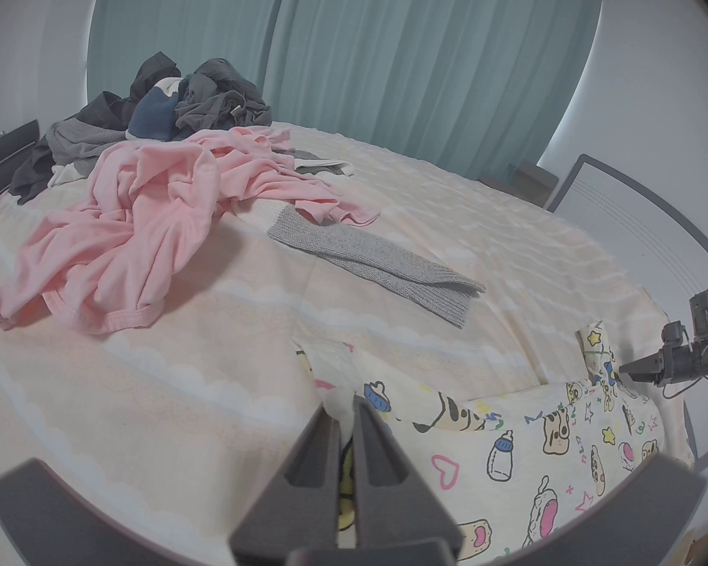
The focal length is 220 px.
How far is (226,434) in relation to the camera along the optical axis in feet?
0.30

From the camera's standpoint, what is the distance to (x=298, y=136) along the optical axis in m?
0.65

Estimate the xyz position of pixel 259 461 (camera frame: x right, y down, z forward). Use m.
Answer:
(-0.046, 0.089, 0.088)

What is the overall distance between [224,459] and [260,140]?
37.1 cm

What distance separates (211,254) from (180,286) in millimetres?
44

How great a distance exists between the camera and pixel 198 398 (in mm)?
100

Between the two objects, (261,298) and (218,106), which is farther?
(218,106)

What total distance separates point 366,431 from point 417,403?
0.06 m

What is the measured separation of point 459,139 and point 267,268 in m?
1.41

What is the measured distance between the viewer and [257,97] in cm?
31.7

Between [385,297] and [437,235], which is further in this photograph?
[437,235]

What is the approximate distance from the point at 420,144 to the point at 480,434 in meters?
1.39

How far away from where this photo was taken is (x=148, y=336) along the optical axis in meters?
0.11

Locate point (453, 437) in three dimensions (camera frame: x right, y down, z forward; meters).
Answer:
(0.058, 0.089, 0.108)

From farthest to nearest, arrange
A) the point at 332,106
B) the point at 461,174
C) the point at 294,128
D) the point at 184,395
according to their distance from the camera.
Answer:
the point at 461,174, the point at 332,106, the point at 294,128, the point at 184,395

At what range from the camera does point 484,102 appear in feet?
3.06

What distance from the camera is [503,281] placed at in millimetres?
282

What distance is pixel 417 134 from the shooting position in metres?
1.10

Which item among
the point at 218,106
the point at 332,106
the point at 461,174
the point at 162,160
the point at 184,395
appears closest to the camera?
the point at 184,395

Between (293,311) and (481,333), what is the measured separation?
0.575ft

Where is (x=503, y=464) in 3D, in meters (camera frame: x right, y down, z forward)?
(0.096, 0.116, 0.103)

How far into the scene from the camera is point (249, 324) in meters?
0.14

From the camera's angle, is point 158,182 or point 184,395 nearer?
point 184,395
